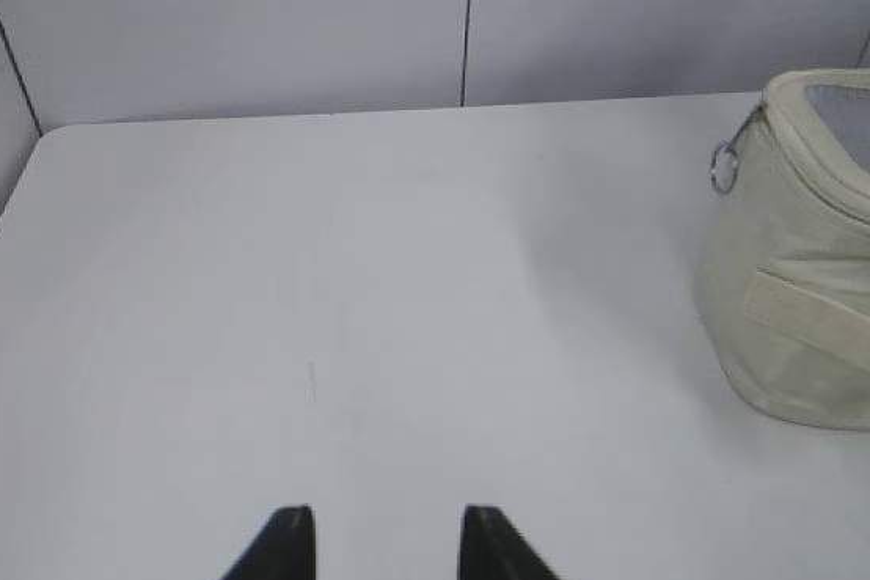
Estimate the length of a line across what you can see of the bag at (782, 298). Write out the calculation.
True size ~ 19.8 cm
Endpoints: (782, 74), (782, 420)
Size in pixels = 420 - 74 = 346 px
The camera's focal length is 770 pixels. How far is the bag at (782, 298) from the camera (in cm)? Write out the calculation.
Depth = focal length * true size / size in pixels = 770 * 19.8 / 346 = 44.1 cm
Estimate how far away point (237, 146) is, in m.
0.686
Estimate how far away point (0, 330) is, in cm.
52.7
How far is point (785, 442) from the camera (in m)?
0.442
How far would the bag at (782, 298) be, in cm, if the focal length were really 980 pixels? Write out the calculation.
Depth = focal length * true size / size in pixels = 980 * 19.8 / 346 = 56.1 cm
